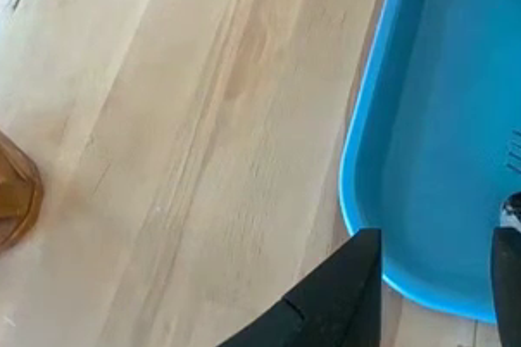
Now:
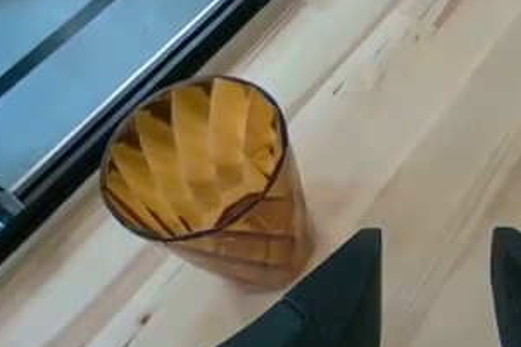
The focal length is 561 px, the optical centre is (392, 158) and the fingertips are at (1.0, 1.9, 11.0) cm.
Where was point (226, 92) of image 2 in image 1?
out of view
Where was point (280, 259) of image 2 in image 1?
out of view
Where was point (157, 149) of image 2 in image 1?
out of view
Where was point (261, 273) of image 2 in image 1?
out of view
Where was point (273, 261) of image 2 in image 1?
out of view
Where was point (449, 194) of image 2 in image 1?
[181, 83]
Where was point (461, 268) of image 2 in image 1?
[210, 160]
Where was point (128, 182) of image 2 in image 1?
out of view
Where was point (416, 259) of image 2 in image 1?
[163, 162]
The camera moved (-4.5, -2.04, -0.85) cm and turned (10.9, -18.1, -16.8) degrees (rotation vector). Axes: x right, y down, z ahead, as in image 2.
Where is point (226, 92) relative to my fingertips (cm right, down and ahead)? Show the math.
In image 1: out of view, so can't triangulate
Estimated depth ≈ 29.0 cm
Right of the camera = (x - centre x) * depth / focal length = (226 - 392) * 29.0 / 561 = -8.6 cm
Down from the camera = (y - centre y) * depth / focal length = (92 - 158) * 29.0 / 561 = -3.4 cm
Offset = (right, down, depth) - fingertips = (-8.6, -3.4, 29.0) - (1.0, 1.9, 11.0) = (-9.6, -5.3, 18.0) cm
Would the fingertips close on that exact spot? no
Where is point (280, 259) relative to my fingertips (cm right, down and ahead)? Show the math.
In image 1: out of view, so can't triangulate
Estimated depth ≈ 31.2 cm
Right of the camera = (x - centre x) * depth / focal length = (280 - 392) * 31.2 / 561 = -6.2 cm
Down from the camera = (y - centre y) * depth / focal length = (259 - 158) * 31.2 / 561 = 5.6 cm
Offset = (right, down, depth) - fingertips = (-6.2, 5.6, 31.2) - (1.0, 1.9, 11.0) = (-7.2, 3.7, 20.2) cm
Would the fingertips close on that exact spot? no
